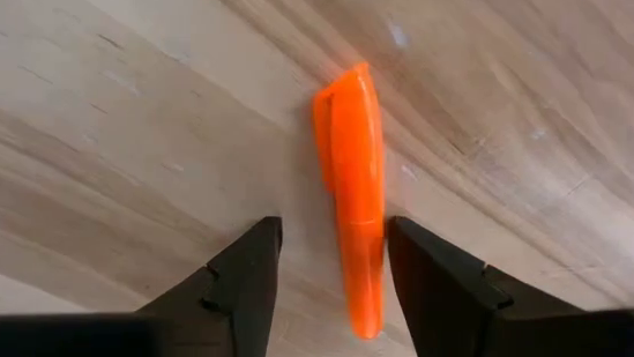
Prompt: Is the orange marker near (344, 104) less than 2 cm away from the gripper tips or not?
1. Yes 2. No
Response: 2

